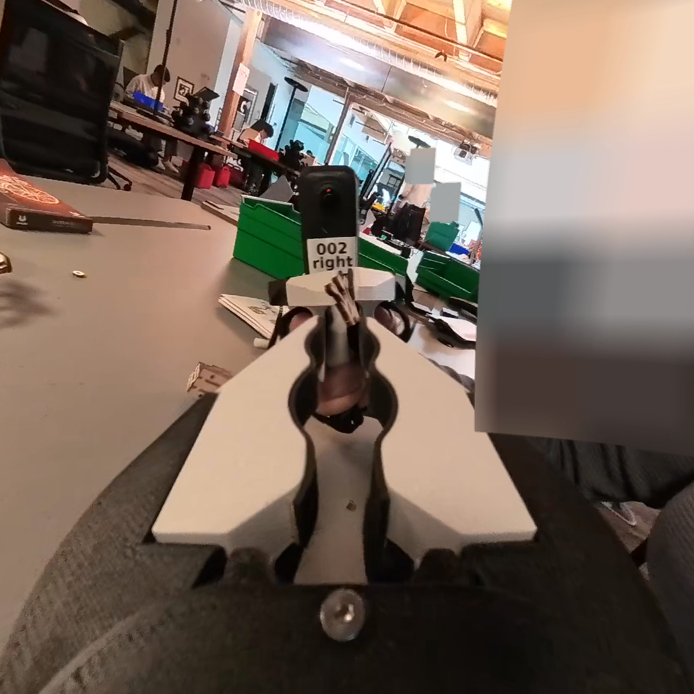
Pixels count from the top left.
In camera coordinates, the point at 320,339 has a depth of 12.1 centimeters.
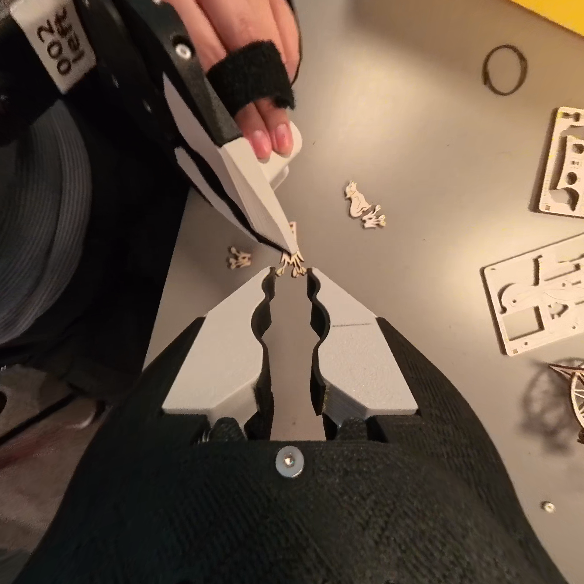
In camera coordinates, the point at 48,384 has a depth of 94.7 centimeters.
